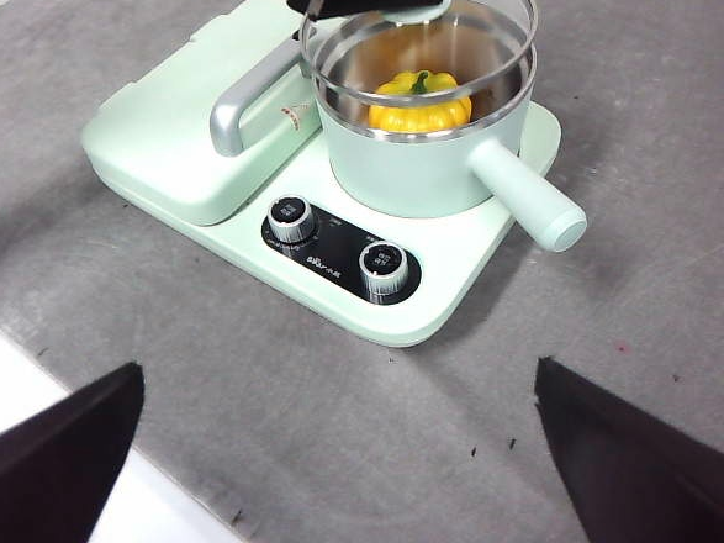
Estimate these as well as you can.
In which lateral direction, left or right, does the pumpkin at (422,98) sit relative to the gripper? Right
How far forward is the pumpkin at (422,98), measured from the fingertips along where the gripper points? Approx. 263 mm
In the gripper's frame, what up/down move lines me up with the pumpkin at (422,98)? Up: 31 mm
